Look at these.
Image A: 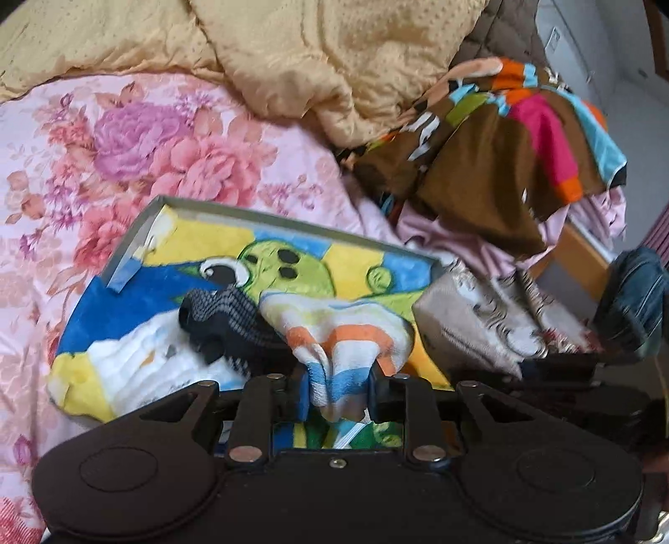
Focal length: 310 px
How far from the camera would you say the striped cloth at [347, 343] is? 137 mm.
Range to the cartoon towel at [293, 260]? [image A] 339 mm.
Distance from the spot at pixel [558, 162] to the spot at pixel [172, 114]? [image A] 535 mm.
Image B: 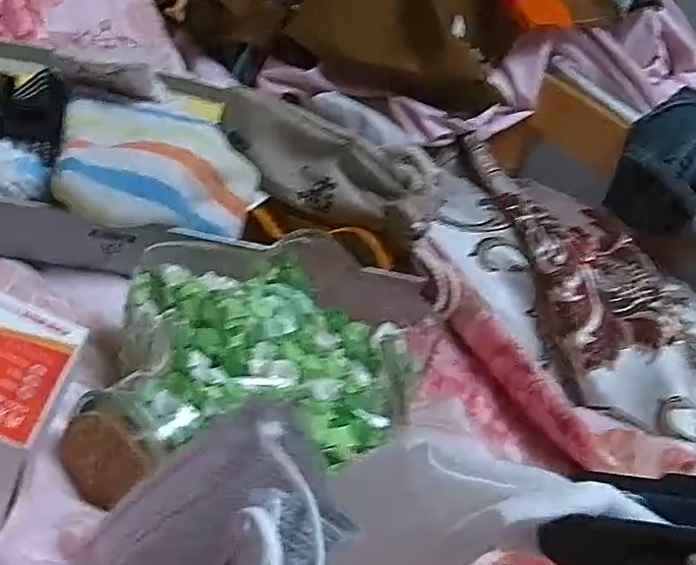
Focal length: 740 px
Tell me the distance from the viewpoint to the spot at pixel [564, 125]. 684 mm.
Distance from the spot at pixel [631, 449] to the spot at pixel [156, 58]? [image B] 514 mm.
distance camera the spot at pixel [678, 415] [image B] 420 mm.
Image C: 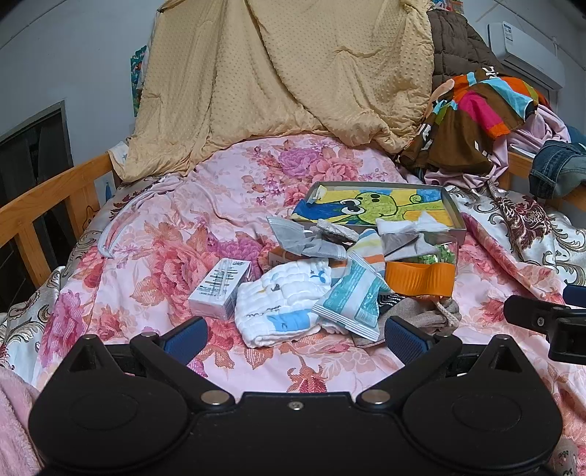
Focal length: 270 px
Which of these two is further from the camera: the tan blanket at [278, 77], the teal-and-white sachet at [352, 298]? The tan blanket.
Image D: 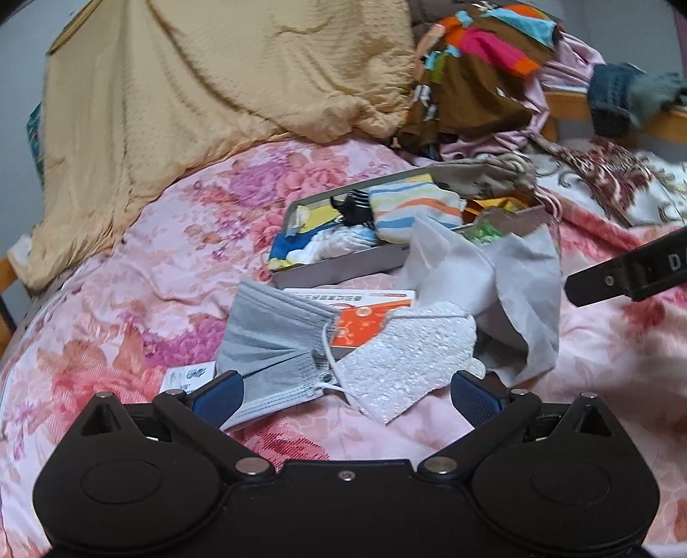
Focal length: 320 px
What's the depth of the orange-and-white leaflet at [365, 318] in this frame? 254 mm.
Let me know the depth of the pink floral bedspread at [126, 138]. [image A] 284 mm.
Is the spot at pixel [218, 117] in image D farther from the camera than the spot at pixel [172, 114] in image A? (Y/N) Y.
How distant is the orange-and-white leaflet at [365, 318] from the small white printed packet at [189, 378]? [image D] 153 mm.
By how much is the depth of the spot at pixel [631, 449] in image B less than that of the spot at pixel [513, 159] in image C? 143 mm.
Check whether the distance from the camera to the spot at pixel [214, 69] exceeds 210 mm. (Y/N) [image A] Y.
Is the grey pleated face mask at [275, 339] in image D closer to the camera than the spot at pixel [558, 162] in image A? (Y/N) Y.
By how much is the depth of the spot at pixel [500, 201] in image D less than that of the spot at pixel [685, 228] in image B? 183 mm.
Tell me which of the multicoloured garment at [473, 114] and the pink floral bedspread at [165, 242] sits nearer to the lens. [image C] The pink floral bedspread.
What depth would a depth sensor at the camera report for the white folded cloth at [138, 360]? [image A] 174 mm.
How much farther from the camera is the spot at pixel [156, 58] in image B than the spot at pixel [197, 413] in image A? 571 mm.
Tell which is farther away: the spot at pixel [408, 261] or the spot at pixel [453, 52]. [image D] The spot at pixel [453, 52].
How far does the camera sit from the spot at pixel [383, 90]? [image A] 436 mm.
